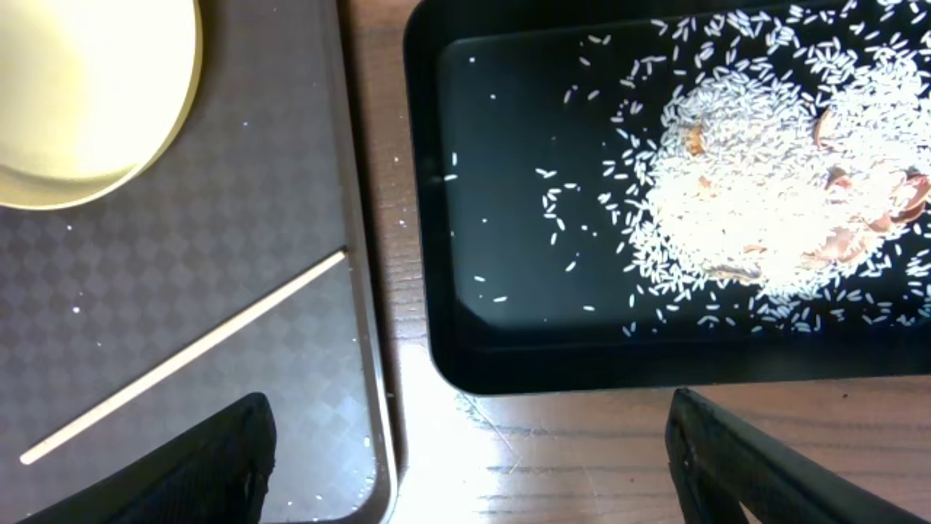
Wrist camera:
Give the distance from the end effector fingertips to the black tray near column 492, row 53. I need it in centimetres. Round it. 21 centimetres in a straight line.
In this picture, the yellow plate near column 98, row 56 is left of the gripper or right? It's left for the yellow plate near column 98, row 56.
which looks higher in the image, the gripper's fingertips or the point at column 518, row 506 In the image, the gripper's fingertips appear higher than the point at column 518, row 506.
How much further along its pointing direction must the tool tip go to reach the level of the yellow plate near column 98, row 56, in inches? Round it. 8 inches or so.
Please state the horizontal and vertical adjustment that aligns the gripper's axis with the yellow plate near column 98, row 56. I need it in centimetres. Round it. Go 20 centimetres to the left and 7 centimetres up.
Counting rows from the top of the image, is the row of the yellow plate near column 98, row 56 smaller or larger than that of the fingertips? The row number is smaller for the yellow plate near column 98, row 56.
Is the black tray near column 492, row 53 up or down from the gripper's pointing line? In gripper coordinates, the vertical direction toward the black tray near column 492, row 53 is up.
